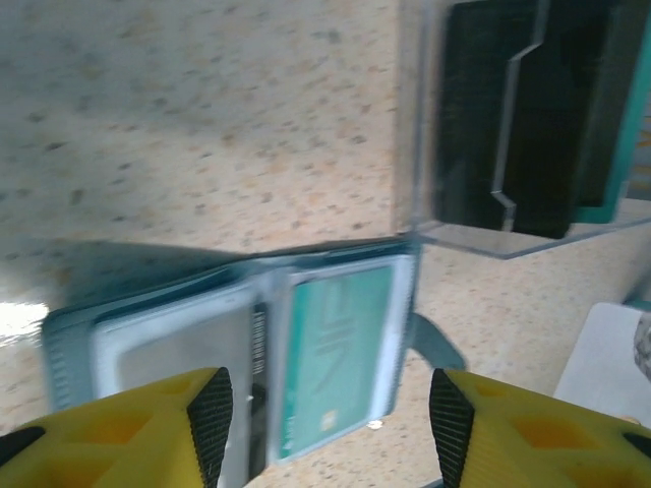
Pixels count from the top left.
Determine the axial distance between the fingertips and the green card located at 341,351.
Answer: 2.7 in
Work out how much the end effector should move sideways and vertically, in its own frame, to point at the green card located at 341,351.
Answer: Right 0.2 in, down 2.0 in
